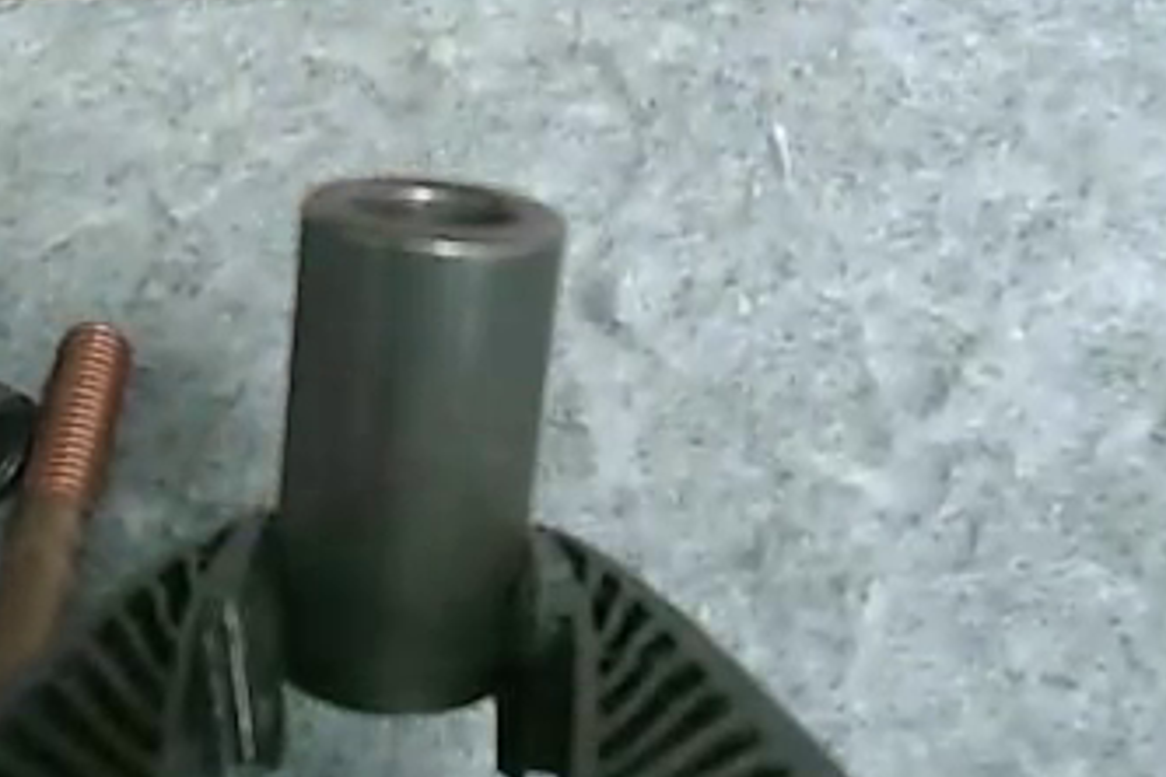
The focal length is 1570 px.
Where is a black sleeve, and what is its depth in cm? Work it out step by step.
Location: (421, 425)
Opposite edges: (373, 711), (438, 179)
Apparent span = sqrt((438 - 373)^2 + (711 - 179)^2) = 536 px
Actual span ≈ 3.8 cm
Depth = focal length * actual span / apparent span = 1570 * 3.8 / 536 = 11.1 cm
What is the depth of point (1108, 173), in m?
0.220
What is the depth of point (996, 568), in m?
0.188
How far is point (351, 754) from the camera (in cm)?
18.3
